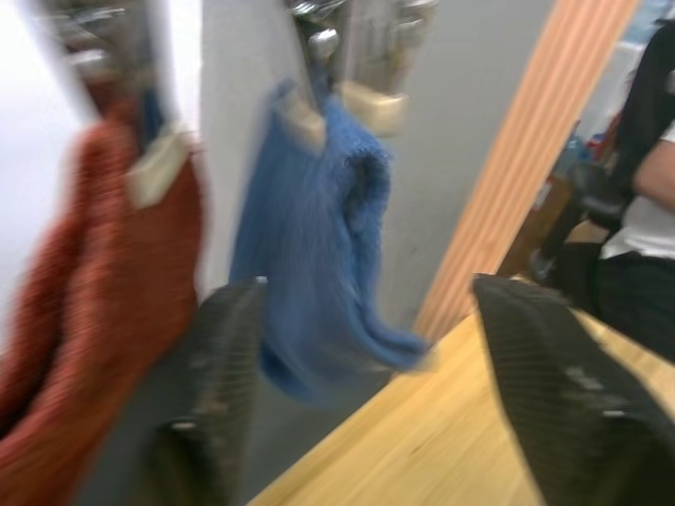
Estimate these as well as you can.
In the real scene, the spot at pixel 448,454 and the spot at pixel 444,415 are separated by 0.03 m, point to point.
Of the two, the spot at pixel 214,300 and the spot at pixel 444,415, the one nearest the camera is the spot at pixel 214,300.
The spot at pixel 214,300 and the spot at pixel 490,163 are 0.29 m apart.
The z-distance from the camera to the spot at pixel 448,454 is 0.25 m.
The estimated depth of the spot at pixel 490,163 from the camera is 0.32 m.
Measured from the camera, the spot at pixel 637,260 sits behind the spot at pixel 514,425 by 0.82 m.
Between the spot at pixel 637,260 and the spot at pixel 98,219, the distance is 1.10 m.
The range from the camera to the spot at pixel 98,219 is 0.07 m.
